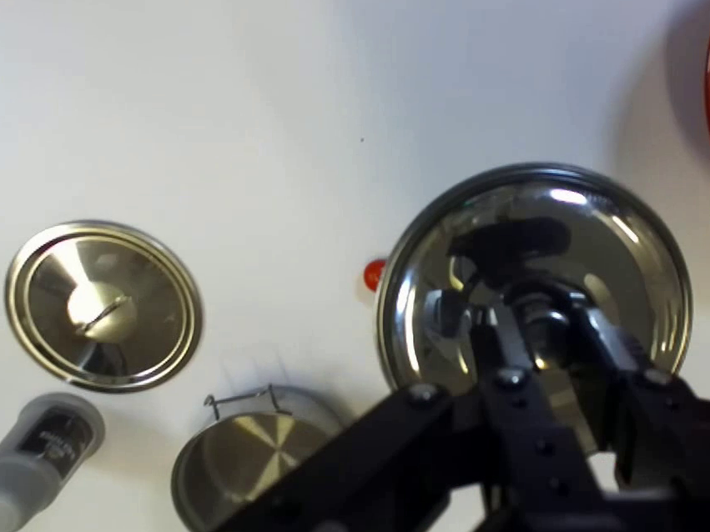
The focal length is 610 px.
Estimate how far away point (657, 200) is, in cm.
31.6
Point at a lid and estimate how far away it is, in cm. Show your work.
Location: (103, 308)
Endpoints: (7, 306), (199, 306)
Span in pixels = 199 - 7 = 192 px
Actual span ≈ 9.7 cm
Depth = focal length · actual span / span in pixels = 610 · 9.7 / 192 = 30.8 cm
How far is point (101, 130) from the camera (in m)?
0.292
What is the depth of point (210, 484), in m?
0.335
